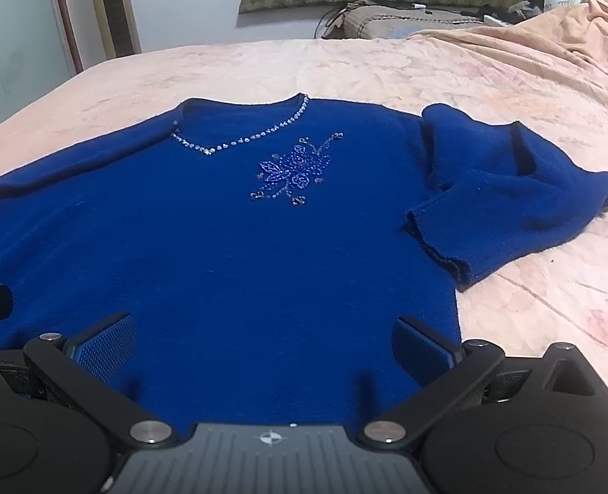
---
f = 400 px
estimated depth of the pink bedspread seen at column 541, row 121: 39 centimetres
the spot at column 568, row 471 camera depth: 4 centimetres
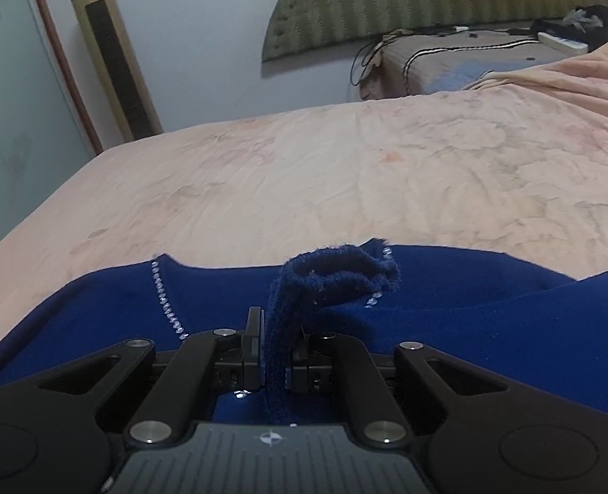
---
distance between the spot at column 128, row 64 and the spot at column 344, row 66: 73 centimetres
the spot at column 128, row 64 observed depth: 103 centimetres
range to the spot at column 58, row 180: 115 centimetres
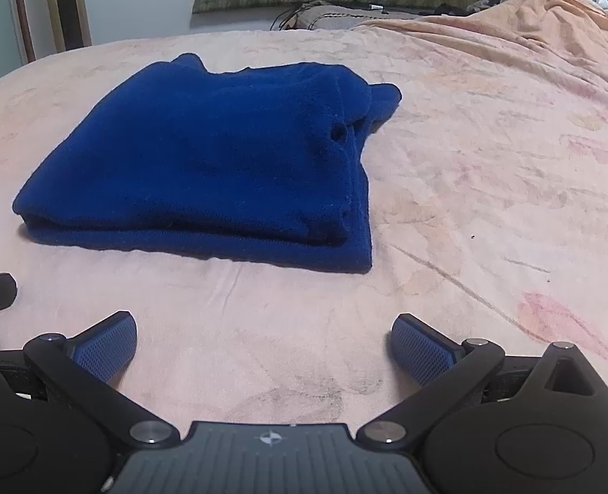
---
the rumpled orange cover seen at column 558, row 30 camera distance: 55 centimetres
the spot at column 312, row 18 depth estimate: 111 centimetres
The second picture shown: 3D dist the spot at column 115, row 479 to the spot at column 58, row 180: 139 centimetres
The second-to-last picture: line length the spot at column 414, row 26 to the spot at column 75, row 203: 120 centimetres
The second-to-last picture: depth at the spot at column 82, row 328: 29 centimetres
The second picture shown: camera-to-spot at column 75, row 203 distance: 53 centimetres
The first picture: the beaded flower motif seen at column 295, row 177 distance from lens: 33 centimetres
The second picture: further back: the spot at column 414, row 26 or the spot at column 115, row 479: the spot at column 414, row 26
